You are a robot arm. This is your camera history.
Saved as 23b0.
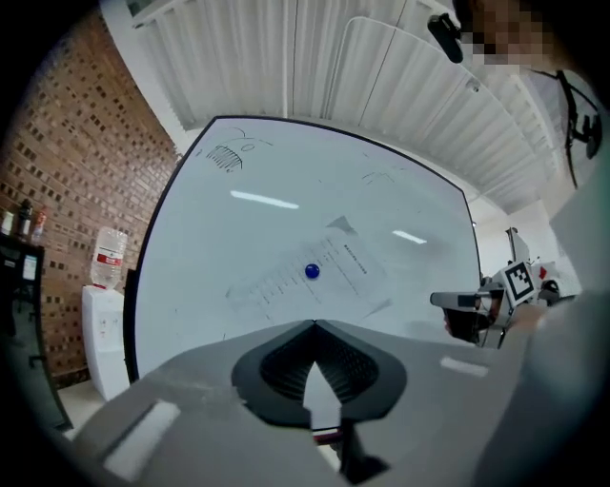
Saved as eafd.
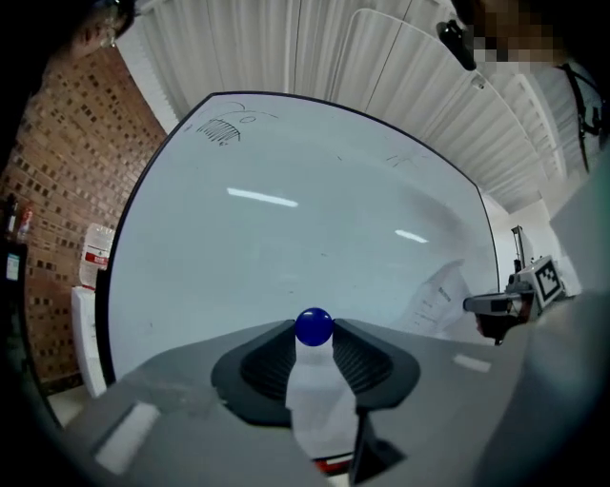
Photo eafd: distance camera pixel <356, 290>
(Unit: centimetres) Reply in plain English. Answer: The depth at pixel <356, 290> is 20.8cm.
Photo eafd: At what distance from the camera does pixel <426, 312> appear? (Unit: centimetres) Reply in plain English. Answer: Measured from the camera, pixel <426, 312> is 22.2cm away.
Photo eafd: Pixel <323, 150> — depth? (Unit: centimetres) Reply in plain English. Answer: Pixel <323, 150> has a depth from the camera of 25.3cm.
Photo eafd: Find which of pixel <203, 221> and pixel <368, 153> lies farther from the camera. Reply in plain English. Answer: Measured from the camera, the farther of pixel <203, 221> and pixel <368, 153> is pixel <368, 153>.
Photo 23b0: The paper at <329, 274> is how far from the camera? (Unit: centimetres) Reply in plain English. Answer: The paper at <329, 274> lies at roughly 28.8cm from the camera.
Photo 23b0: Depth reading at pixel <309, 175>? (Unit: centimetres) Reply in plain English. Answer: The range from the camera to pixel <309, 175> is 33.4cm.
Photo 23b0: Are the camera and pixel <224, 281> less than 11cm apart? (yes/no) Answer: No
